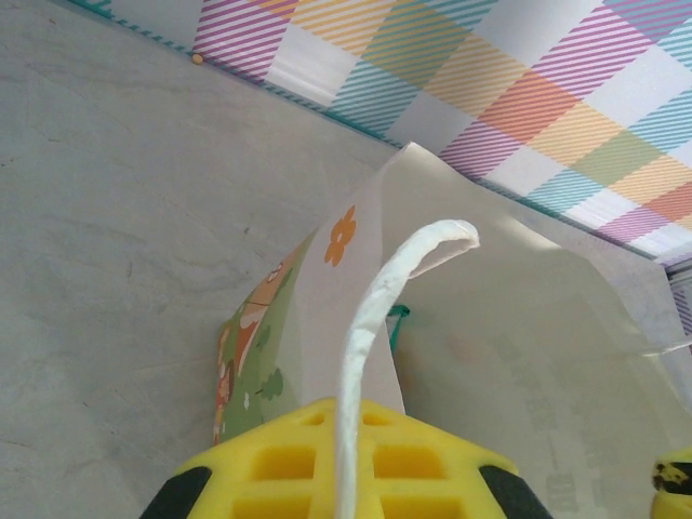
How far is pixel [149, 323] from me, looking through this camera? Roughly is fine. 0.35 m
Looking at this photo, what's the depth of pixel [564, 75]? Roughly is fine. 0.49 m
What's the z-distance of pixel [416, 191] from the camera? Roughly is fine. 0.20 m
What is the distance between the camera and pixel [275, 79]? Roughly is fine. 0.52 m
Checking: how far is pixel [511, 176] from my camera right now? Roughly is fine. 0.64 m
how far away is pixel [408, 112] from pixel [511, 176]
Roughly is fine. 0.21 m
